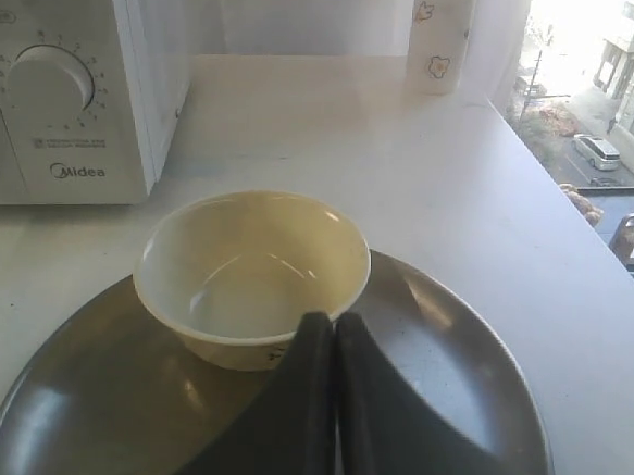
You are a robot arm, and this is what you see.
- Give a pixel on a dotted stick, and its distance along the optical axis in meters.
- I don't see any dotted stick in this image.
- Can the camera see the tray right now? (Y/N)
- Y
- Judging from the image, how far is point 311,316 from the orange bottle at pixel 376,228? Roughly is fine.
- The camera can't see the orange bottle from here.
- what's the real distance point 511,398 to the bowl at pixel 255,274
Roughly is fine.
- 0.17 m
